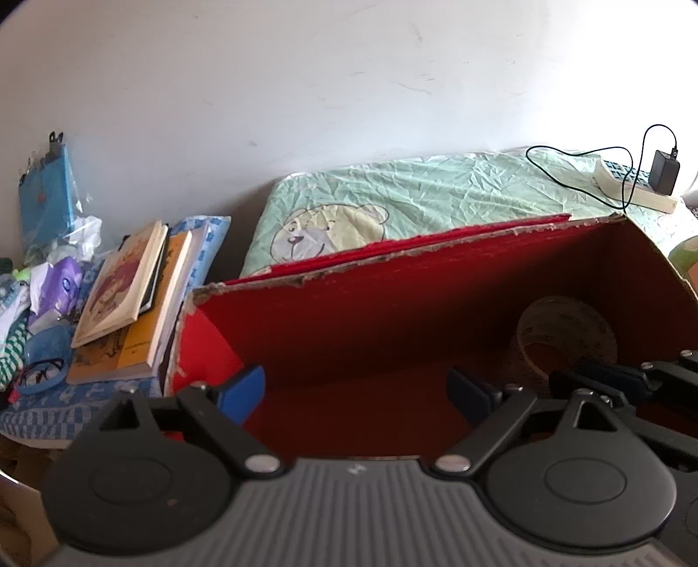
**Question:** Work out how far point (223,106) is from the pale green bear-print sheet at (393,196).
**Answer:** The actual distance between point (223,106) and the pale green bear-print sheet at (393,196) is close to 32.7 cm.

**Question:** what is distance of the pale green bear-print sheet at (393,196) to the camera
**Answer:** The camera depth at the pale green bear-print sheet at (393,196) is 44.8 cm.

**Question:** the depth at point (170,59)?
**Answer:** In camera coordinates, point (170,59) has a depth of 36.8 cm.

